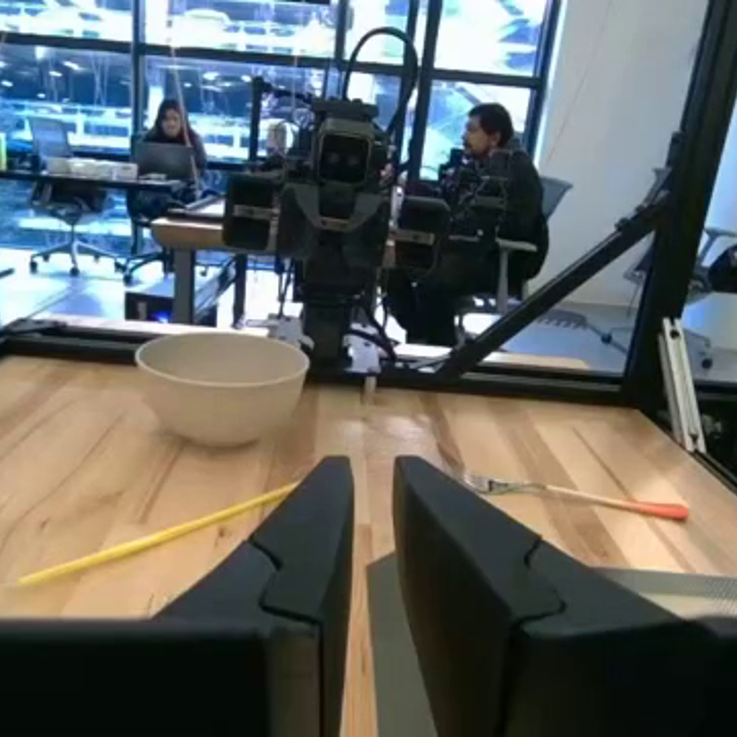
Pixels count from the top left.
Q: How far must the end effector travel sideways and vertically to aim directly at the yellow stick in inches? Digits only. Use signs: + is left and down.
A: [4.5, 7.7]
Q: How far does the TCP still need to travel forward to reach the level of the yellow stick in inches? Digits only.
A: 11.0
